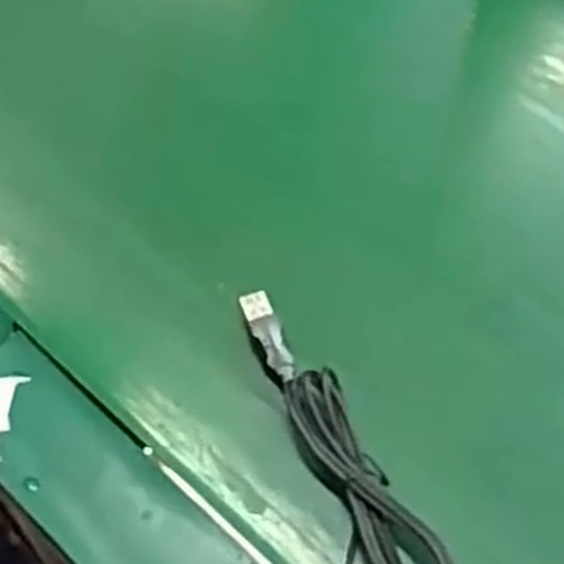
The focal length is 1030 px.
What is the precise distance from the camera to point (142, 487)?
44.5 centimetres

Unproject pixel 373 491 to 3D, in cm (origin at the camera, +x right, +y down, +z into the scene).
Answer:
(3.8, 8.6, 43.1)

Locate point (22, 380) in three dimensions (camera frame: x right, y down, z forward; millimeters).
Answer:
(-118, 44, 468)

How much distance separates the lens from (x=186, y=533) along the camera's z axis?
434 mm

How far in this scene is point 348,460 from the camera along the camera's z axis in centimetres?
43.7

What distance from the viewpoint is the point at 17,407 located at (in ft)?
1.510

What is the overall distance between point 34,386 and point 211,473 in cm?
9.0

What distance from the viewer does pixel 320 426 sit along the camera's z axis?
44.2 centimetres

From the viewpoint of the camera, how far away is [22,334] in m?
0.481

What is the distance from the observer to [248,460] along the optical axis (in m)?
0.456

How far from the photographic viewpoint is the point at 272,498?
0.445m

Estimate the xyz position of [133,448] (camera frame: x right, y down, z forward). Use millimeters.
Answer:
(-65, 72, 455)

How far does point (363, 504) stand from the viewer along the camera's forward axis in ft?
1.414
